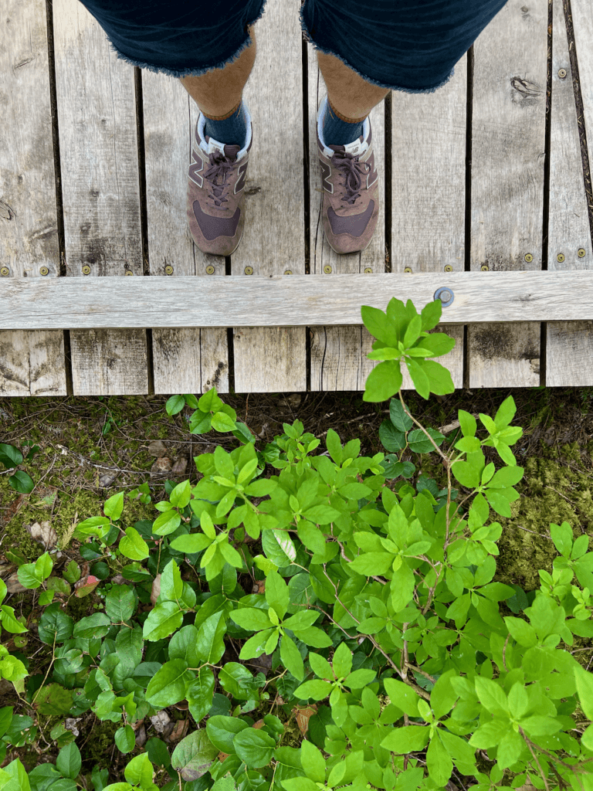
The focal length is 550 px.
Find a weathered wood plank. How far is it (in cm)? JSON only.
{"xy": [328, 263], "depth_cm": 104.0}
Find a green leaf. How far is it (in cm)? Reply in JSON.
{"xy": [406, 738], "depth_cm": 62.5}
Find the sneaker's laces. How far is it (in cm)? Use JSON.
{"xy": [213, 174], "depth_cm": 97.3}
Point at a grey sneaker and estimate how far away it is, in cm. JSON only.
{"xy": [349, 189], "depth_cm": 98.3}
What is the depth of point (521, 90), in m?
1.047
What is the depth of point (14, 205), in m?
1.038
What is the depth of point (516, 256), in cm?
105.6
